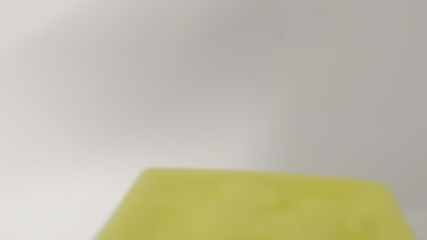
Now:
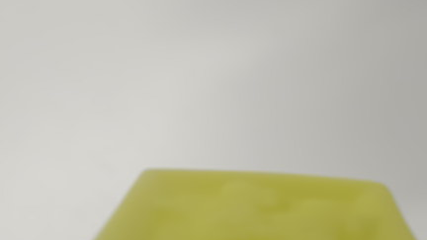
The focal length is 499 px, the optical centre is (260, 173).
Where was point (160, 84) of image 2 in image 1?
[37, 155]
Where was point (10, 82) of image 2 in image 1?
out of view
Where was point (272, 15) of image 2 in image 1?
[276, 6]
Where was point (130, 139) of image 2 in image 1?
out of view
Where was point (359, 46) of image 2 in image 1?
out of view
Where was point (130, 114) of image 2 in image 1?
out of view
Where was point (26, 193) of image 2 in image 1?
out of view
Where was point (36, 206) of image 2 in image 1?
out of view
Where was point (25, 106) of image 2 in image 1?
out of view
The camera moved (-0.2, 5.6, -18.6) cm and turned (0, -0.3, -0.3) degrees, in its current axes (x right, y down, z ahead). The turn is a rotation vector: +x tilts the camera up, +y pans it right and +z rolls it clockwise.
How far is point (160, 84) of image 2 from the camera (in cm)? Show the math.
Same point in image 1: (37, 155)
Lens distortion: small
Without the rotation = (37, 155) rotated by (0, 0.3, 0.3) degrees = (40, 154)
Parallax in x = 40 - 160 = -120 px
Pixels from centre = 40 - 260 = -220 px
Depth = (focal length × move right - pixels from centre × move ahead) / parallax = (499 × (-0.2) - (-220) × (-18.6)) / (-120) = (-99.8 - 4092) / (-120) = -4191.8 / (-120) = 34.9 cm
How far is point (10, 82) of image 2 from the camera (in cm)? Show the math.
Same point in image 1: out of view, so can't triangulate
Estimated depth ≈ 35.3 cm
